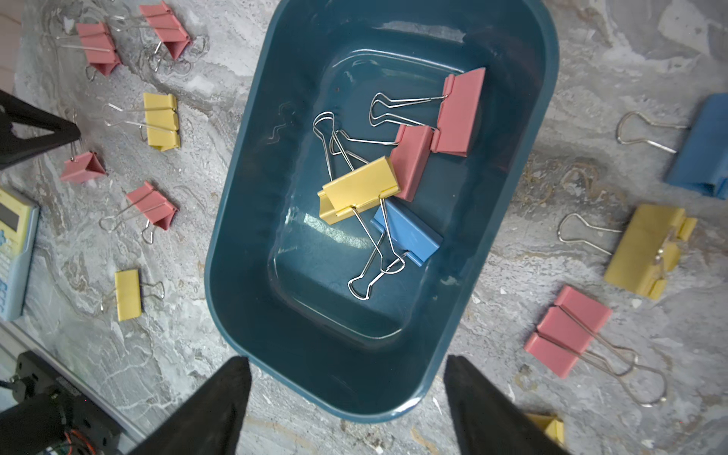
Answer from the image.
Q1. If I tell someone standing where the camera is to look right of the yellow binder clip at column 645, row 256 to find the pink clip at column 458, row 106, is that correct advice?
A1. no

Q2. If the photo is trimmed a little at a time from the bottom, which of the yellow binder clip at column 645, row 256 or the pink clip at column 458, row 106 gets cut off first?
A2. the yellow binder clip

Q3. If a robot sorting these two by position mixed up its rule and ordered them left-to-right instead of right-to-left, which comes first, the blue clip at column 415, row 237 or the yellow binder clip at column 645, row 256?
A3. the blue clip

